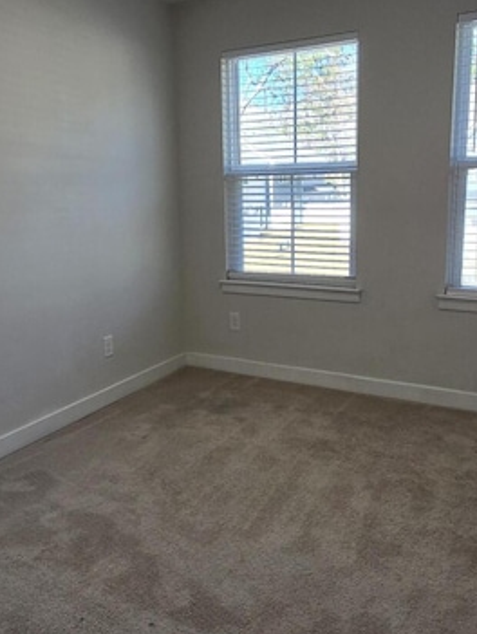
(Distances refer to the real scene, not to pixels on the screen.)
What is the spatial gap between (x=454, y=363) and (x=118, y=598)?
2426 mm

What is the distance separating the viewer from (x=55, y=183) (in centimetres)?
340

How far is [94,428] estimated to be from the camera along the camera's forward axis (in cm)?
357

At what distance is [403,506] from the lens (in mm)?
2759

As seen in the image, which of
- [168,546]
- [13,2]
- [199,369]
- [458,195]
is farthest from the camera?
[199,369]

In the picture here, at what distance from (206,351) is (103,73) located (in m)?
2.02

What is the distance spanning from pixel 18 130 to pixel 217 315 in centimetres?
192

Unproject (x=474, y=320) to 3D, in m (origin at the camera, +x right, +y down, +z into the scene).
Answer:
(1.32, 0.01, 3.70)

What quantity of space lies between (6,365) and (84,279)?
72 cm

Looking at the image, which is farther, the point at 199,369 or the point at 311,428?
the point at 199,369

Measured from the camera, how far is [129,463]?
314 centimetres

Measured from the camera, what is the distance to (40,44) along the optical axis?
322cm

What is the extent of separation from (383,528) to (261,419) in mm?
1200

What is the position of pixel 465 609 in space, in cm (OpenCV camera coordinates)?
(72, 94, 214)

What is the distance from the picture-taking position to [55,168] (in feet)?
11.1

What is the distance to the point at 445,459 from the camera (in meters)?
3.18

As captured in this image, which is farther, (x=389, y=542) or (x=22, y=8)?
(x=22, y=8)

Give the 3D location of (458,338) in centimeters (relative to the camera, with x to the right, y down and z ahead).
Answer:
(125, 12, 376)

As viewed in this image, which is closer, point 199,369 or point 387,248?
point 387,248

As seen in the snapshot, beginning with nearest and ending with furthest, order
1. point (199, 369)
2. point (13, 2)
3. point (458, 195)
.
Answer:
point (13, 2), point (458, 195), point (199, 369)

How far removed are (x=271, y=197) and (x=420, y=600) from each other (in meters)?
2.65

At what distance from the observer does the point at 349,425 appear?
3595 mm

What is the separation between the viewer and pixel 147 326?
4281 millimetres
